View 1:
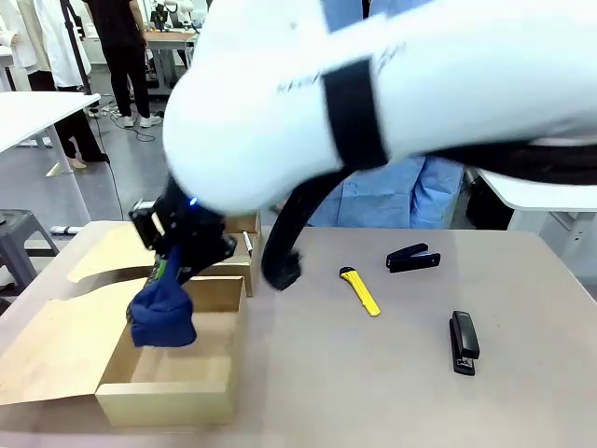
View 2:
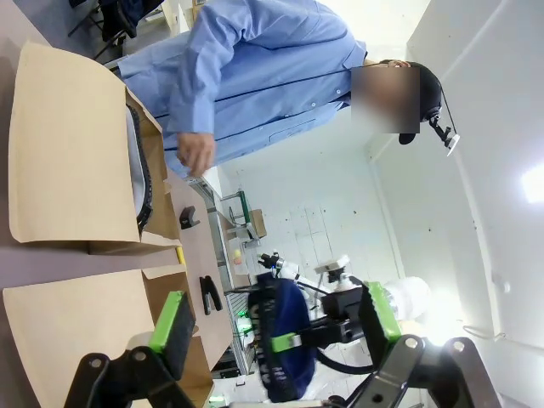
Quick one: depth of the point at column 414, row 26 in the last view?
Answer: 6.9 feet
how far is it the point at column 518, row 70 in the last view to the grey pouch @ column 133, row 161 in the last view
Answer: 6.3 feet
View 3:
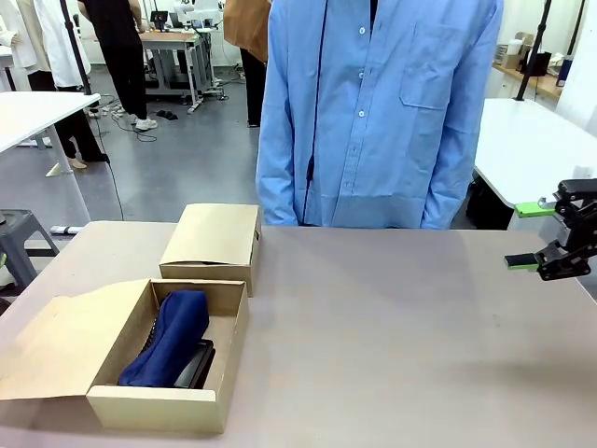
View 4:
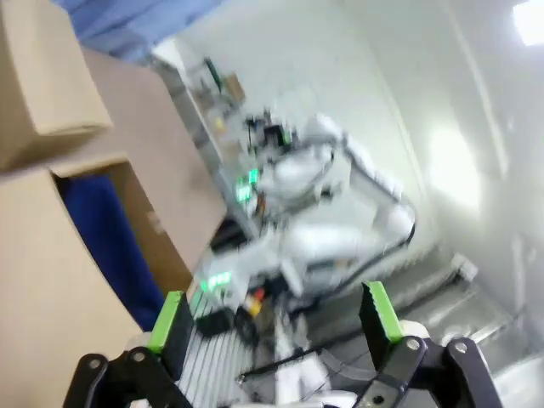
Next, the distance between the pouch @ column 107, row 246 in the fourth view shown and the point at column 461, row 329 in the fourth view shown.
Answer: 11.5 feet
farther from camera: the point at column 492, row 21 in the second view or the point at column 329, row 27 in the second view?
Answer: the point at column 492, row 21 in the second view
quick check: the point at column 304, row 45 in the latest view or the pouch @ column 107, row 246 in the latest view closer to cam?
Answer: the pouch @ column 107, row 246 in the latest view
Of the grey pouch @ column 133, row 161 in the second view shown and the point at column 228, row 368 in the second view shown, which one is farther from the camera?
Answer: the point at column 228, row 368 in the second view shown
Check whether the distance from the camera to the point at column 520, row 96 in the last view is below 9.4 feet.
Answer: yes
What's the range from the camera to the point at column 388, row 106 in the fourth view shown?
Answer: 10.4 feet
